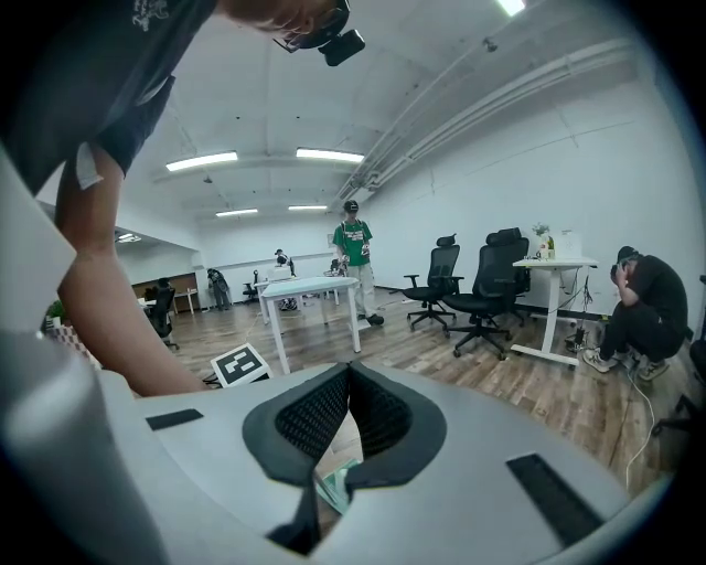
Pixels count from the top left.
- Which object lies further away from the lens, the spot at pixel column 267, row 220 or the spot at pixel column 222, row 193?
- The spot at pixel column 267, row 220
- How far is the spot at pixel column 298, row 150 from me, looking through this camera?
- 2.16 m
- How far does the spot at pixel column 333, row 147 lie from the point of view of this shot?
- 3.11 m
